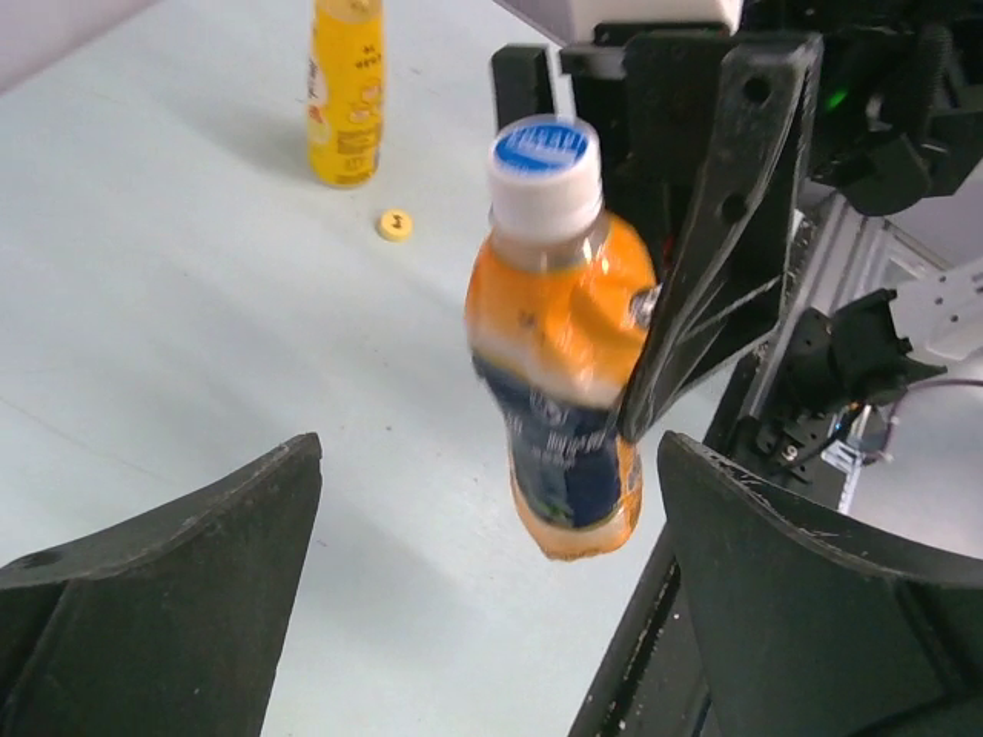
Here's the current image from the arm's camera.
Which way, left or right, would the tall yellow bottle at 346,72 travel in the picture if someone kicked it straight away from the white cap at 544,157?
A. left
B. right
A

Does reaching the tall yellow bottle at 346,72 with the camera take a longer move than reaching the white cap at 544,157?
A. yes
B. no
A

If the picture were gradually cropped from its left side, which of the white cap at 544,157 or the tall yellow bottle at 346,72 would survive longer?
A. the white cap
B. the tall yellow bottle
A

